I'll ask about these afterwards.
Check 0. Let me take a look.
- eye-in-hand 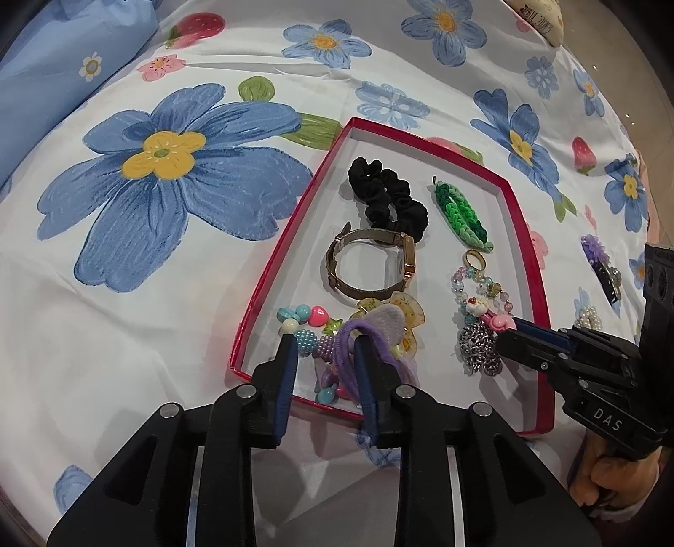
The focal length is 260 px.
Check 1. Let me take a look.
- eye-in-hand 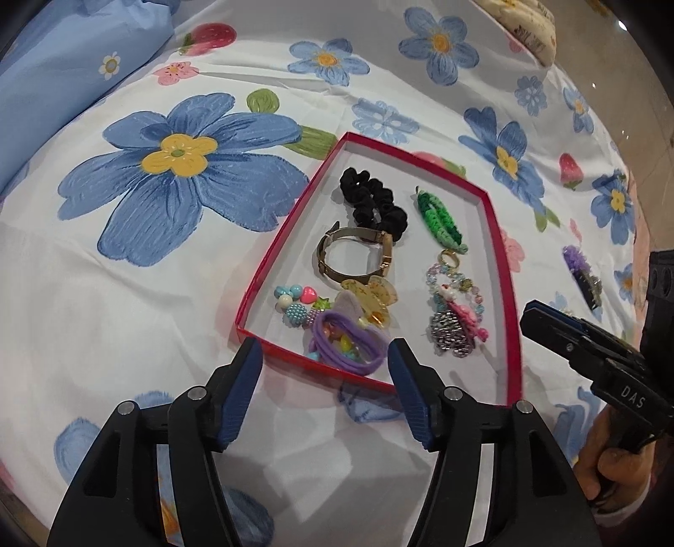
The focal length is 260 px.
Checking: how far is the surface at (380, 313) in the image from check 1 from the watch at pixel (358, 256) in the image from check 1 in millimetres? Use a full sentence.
distance from the surface at (380, 313) in the image from check 1 to the watch at pixel (358, 256) in the image from check 1 is roughly 66 mm
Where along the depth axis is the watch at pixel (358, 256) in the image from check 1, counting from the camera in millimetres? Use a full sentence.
The photo places the watch at pixel (358, 256) in the image from check 1 at a depth of 216 mm.
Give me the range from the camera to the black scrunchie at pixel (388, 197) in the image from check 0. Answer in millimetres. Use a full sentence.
Relative to the camera, the black scrunchie at pixel (388, 197) in the image from check 0 sits at a depth of 197 mm.
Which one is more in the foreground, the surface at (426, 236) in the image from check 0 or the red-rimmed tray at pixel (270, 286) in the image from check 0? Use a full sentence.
In the depth comparison of the surface at (426, 236) in the image from check 0 and the red-rimmed tray at pixel (270, 286) in the image from check 0, the closer one is the red-rimmed tray at pixel (270, 286) in the image from check 0.
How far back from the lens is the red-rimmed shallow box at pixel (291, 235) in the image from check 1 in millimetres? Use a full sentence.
The z-distance from the camera to the red-rimmed shallow box at pixel (291, 235) in the image from check 1 is 202 mm.
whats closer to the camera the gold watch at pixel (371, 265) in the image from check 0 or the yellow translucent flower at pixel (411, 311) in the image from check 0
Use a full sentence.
Comparing the gold watch at pixel (371, 265) in the image from check 0 with the yellow translucent flower at pixel (411, 311) in the image from check 0, the nearer to the camera is the yellow translucent flower.
